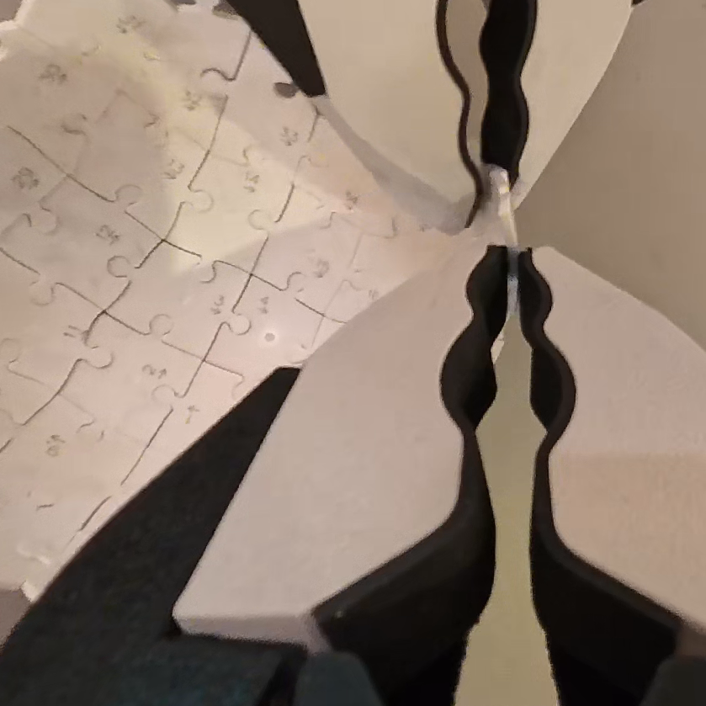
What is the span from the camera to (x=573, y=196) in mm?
217

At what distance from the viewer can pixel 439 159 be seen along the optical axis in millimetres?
130

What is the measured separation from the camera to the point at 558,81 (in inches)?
4.86

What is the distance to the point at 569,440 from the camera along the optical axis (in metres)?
0.080

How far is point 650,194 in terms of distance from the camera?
21.8cm

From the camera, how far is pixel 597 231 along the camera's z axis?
0.712 feet

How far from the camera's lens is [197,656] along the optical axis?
67 mm

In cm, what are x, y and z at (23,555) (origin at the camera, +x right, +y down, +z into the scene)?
(-6.0, 3.8, 15.6)

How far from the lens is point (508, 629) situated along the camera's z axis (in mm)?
212

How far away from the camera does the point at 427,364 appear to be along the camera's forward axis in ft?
0.310
